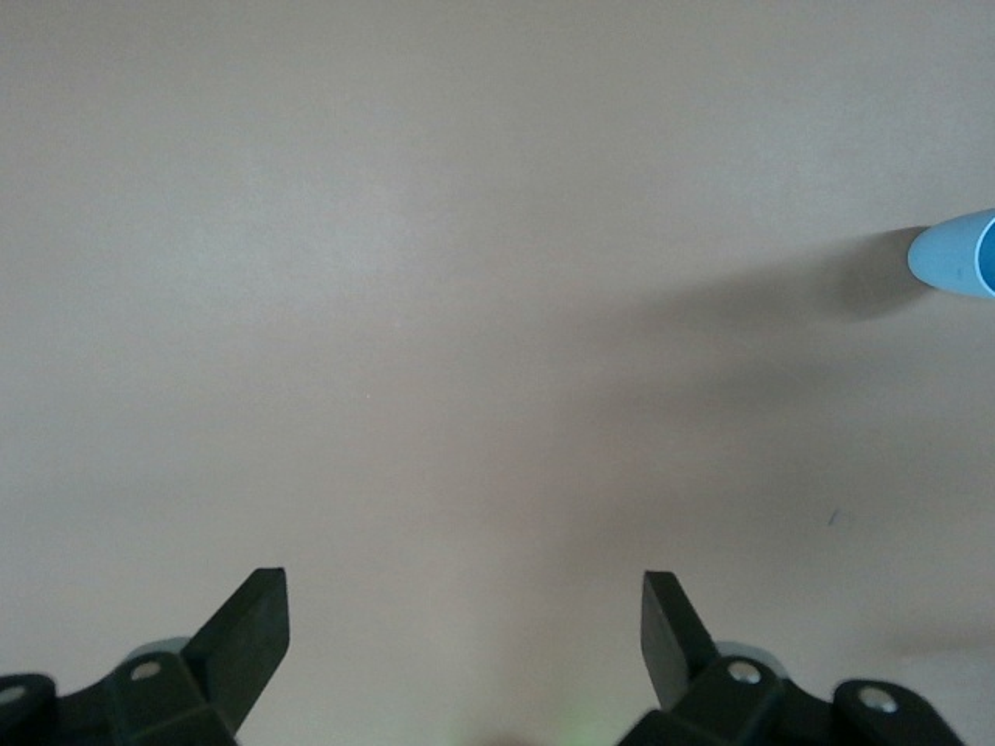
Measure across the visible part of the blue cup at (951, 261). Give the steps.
Real size ≈ 6.3 cm
Endpoints: (951, 219), (951, 291)
Apparent size = 291 - 219 = 72 px
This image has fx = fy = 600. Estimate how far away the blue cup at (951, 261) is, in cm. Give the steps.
Distance = focal length × real size / apparent size = 600 × 6.3 / 72 = 52.5 cm
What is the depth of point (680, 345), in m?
0.592
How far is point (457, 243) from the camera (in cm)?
57.7
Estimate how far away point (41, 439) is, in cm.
62.0
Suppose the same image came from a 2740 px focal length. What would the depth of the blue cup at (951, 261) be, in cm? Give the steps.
Distance = focal length × real size / apparent size = 2740 × 6.3 / 72 = 239.8 cm
